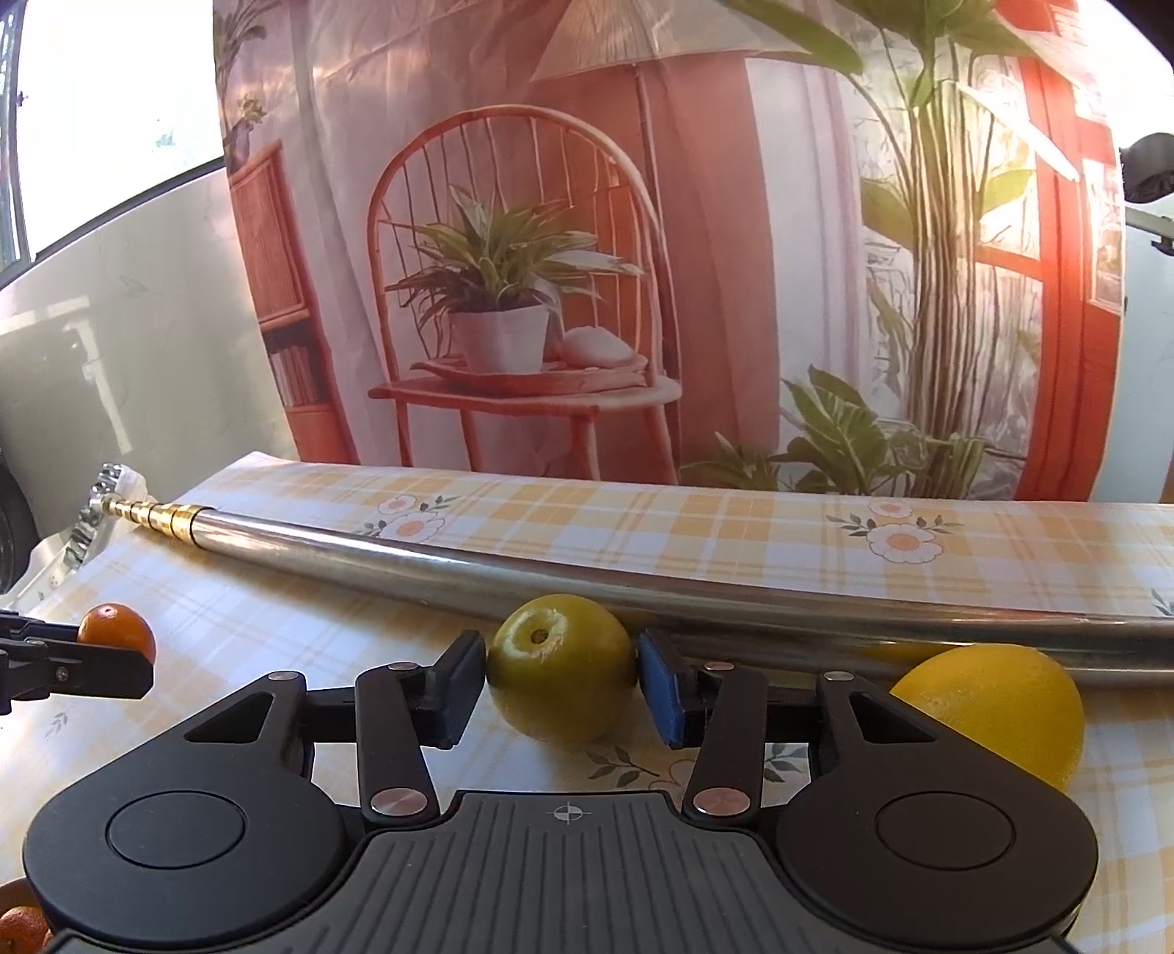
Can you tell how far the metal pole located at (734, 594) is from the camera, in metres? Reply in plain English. Seen from the camera, the metal pole located at (734, 594) lies at a depth of 0.178 metres.
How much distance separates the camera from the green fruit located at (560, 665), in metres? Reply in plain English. Along the camera's viewing axis, the green fruit located at (560, 665) is 0.131 metres out.
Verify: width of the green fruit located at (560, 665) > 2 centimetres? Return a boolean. true
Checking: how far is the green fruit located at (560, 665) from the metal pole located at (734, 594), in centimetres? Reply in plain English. The Euclidean distance from the green fruit located at (560, 665) to the metal pole located at (734, 594) measures 7.5 centimetres.
